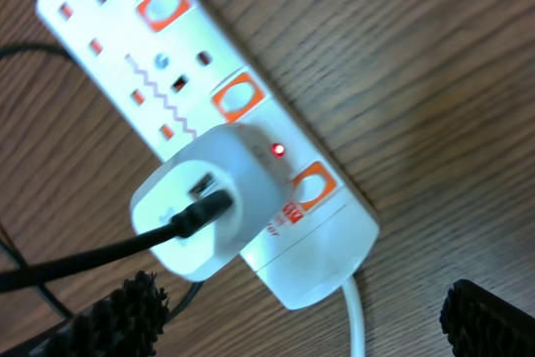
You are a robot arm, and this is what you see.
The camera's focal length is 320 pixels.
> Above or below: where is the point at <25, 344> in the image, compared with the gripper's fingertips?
below
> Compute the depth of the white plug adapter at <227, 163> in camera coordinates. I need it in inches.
roughly 4.7 in
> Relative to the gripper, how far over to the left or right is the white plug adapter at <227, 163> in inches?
left 1.2 in
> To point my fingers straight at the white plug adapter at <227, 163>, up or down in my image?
up
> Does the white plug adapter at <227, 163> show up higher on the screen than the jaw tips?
yes
